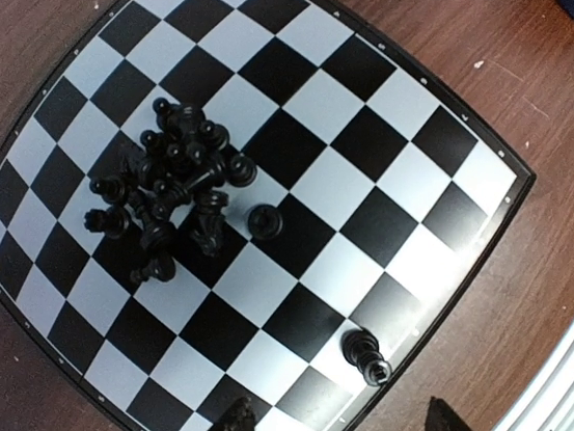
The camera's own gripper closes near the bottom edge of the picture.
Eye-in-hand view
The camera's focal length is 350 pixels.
> For the fingers to point straight at the board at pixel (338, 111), how much horizontal and vertical travel is needed?
1. left 0.2 centimeters; down 7.3 centimeters
2. left 0.2 centimeters; up 7.3 centimeters
2
> Need depth of the board from the camera.
1. 38.6 centimeters
2. 17.7 centimeters
2
